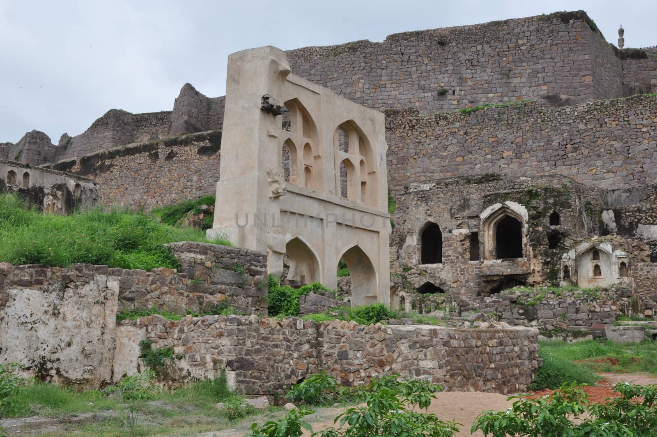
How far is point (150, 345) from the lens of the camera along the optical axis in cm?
986

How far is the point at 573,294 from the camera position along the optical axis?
1741 centimetres

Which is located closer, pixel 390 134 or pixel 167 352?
pixel 167 352

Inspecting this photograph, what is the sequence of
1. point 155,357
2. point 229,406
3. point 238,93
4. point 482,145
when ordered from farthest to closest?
point 482,145
point 238,93
point 155,357
point 229,406

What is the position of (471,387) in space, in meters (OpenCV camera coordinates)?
(1.77, 2.10, 9.96)

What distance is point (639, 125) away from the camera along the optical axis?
27.5 m

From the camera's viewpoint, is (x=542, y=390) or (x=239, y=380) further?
(x=542, y=390)

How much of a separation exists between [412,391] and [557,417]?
1.55 meters

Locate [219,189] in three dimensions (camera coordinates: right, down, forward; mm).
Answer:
(-2185, -582, 15992)

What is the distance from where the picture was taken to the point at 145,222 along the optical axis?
41.5ft

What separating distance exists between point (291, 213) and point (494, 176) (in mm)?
11171

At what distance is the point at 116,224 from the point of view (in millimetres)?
12141

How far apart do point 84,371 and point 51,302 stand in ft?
3.06

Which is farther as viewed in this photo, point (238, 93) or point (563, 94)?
point (563, 94)

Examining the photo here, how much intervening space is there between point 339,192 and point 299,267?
2.26 meters

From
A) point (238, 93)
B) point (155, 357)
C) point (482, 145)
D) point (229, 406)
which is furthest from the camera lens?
point (482, 145)

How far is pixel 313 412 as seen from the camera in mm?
5762

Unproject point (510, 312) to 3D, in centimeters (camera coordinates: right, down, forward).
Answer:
(406, 209, 1791)

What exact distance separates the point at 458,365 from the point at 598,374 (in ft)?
12.5

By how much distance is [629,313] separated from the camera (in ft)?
57.3

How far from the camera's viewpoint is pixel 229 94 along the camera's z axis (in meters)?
16.5

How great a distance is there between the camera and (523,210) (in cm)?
2281

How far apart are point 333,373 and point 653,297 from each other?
1270 cm
